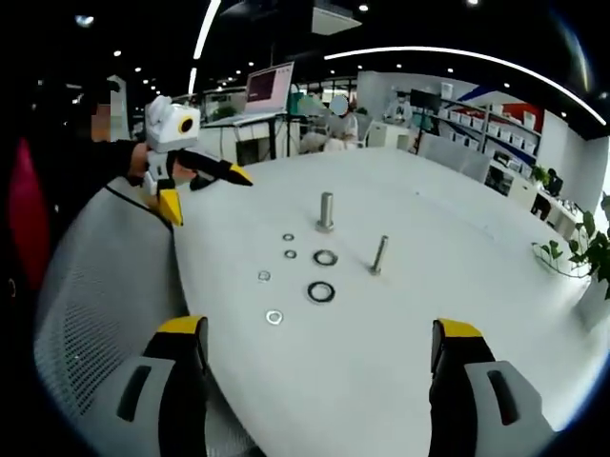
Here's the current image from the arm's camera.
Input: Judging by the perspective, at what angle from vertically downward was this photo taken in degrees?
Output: 56
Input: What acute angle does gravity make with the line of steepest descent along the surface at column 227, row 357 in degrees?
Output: 90
